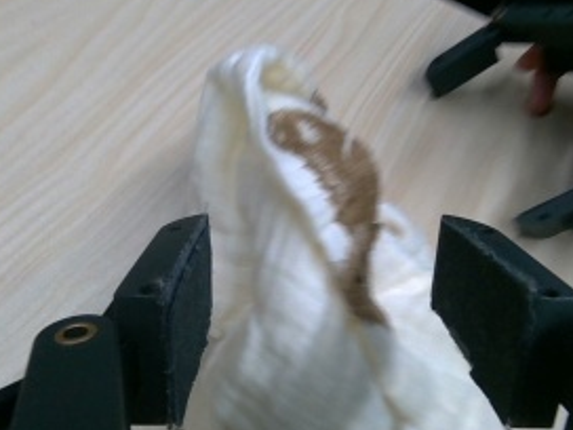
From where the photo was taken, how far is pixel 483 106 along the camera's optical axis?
267mm

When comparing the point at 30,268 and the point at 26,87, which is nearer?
the point at 30,268

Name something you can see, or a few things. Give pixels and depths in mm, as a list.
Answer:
- cloth [312, 285]: 108 mm

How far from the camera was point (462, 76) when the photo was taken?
0.830ft

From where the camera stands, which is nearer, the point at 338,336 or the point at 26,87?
the point at 338,336

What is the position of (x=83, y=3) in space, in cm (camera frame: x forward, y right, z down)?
(25.5, -11.4, -11.8)

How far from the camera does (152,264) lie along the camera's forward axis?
0.259 feet

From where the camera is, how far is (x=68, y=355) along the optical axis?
6.0cm

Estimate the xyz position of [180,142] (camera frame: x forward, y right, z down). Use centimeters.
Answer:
(21.1, -4.9, -3.3)

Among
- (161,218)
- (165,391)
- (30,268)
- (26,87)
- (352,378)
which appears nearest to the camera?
(165,391)

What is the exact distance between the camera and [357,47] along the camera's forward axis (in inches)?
10.92

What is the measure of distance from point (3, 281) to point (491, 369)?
159 millimetres

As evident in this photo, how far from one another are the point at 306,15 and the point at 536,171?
0.163 m

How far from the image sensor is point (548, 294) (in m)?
0.070

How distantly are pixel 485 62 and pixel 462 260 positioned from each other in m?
0.199

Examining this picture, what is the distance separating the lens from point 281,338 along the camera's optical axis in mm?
121

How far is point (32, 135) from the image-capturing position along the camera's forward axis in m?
0.198

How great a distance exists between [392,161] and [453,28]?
14.2cm
